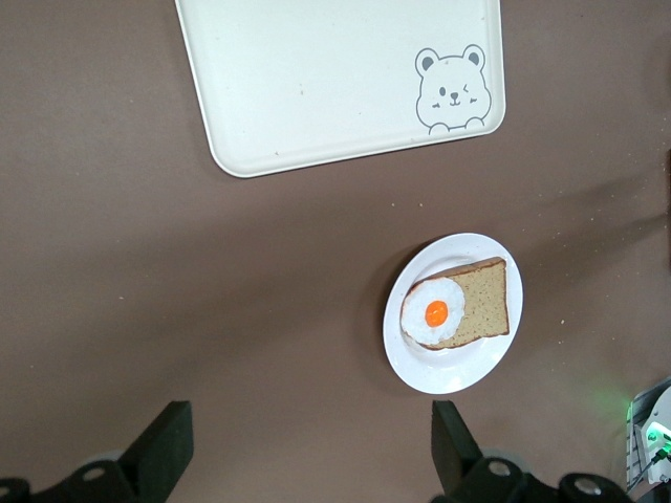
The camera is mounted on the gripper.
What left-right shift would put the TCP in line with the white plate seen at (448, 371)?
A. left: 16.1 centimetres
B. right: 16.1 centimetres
B
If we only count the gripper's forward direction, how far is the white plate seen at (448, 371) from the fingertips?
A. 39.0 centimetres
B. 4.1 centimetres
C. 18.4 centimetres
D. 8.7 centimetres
A
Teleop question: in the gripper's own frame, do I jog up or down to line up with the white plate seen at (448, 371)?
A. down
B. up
A
